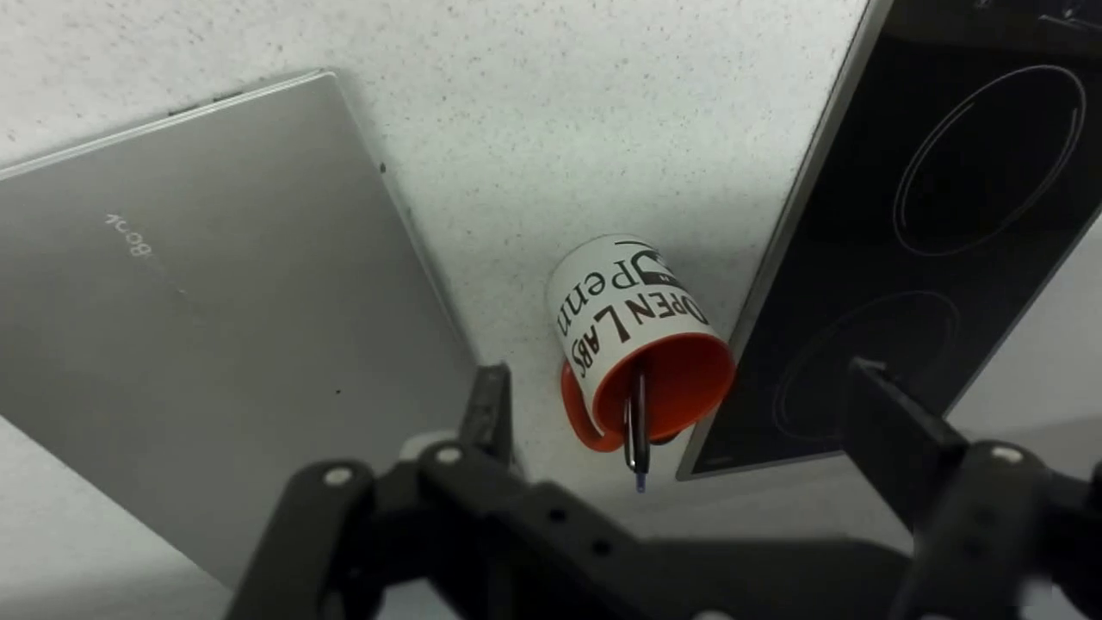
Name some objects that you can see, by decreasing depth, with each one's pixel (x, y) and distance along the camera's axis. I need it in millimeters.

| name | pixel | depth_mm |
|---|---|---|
| black electric cooktop | [962, 166] | 430 |
| black pen | [636, 416] | 360 |
| white and orange mug | [616, 307] | 344 |
| silver laptop | [202, 306] | 324 |

